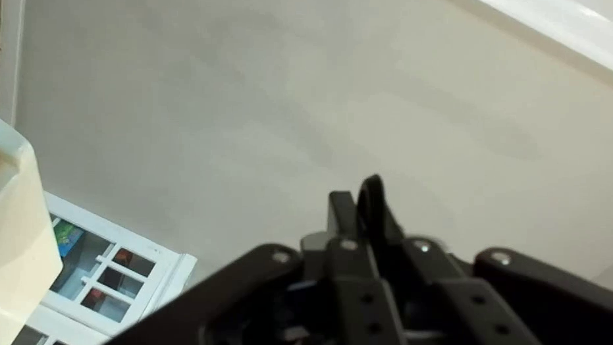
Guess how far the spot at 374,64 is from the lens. roughly 1.6m
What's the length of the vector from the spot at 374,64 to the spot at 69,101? roughly 1.2m
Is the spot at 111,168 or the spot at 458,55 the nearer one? the spot at 458,55
